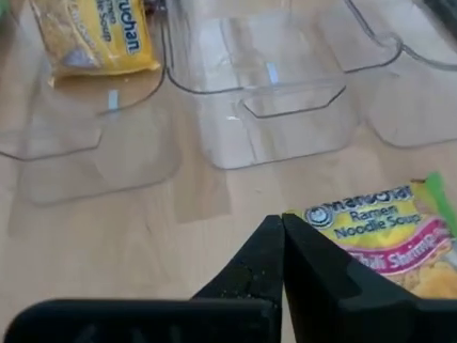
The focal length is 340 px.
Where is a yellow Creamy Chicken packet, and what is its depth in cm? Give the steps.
Location: (88, 5)
Opposite edges: (38, 26), (145, 19)
Size in the image = sqrt((145 - 38)**2 + (26 - 19)**2) = 107 px
Real size ~ 10.7 cm
Depth = focal length * real size / size in the image = 340 * 10.7 / 107 = 34.0 cm
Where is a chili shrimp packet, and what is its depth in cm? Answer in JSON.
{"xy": [394, 225], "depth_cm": 24.4}
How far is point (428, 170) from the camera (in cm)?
30.2
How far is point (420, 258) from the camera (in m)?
0.229
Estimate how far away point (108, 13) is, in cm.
35.3
